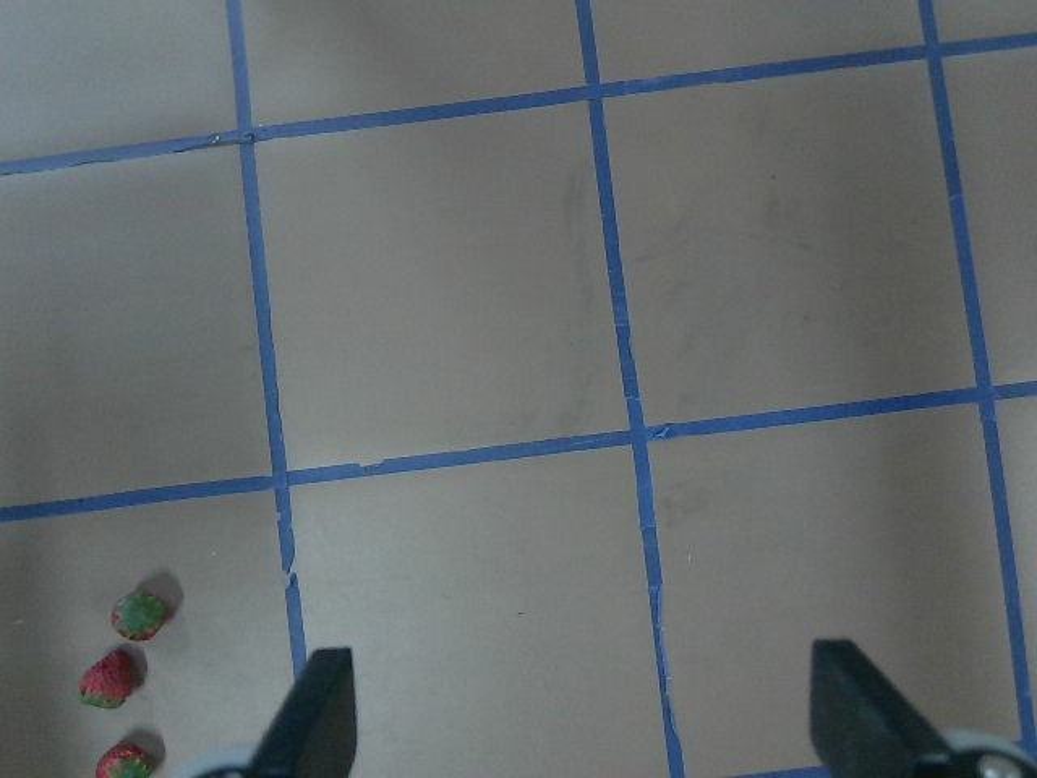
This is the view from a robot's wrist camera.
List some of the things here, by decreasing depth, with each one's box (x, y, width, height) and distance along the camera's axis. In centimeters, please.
red strawberry: [79, 650, 57, 58], 48.3 cm
red strawberry: [110, 590, 59, 52], 47.8 cm

